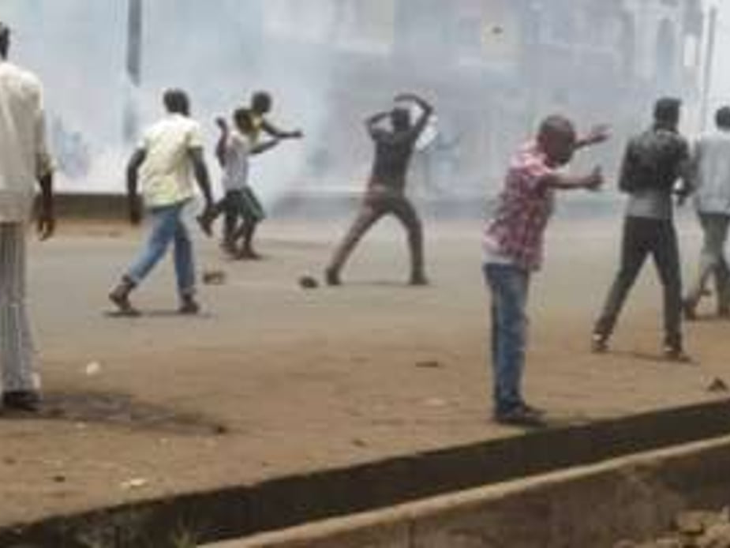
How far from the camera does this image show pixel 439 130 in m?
36.0

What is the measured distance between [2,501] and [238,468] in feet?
3.40

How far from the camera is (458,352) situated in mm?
11103

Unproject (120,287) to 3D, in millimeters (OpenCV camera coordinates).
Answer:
(-1611, 86, 12687)

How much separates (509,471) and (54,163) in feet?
7.55

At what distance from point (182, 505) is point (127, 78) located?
99.6ft

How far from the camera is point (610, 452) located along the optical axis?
850 centimetres

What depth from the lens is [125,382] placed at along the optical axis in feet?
29.3

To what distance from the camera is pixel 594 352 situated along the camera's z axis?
11428 millimetres

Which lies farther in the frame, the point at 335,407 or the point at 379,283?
the point at 379,283

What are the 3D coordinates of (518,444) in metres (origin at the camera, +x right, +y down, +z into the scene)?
(0.63, 0.70, 7.91)

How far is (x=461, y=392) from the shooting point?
9.28 meters

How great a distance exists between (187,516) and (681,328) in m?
6.69

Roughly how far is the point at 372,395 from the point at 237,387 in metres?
0.64

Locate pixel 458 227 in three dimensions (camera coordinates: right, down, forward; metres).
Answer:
(1.42, -0.71, 29.37)

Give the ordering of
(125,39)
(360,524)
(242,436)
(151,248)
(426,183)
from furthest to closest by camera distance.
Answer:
(125,39) → (426,183) → (151,248) → (242,436) → (360,524)

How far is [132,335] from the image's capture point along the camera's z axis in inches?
448

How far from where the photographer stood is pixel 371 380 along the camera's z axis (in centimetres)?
958

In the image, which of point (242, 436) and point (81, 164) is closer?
point (242, 436)

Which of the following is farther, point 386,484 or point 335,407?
point 335,407

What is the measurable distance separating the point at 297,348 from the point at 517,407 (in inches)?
112

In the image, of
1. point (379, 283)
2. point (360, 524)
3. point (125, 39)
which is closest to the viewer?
point (360, 524)

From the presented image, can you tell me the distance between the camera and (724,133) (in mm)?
14168
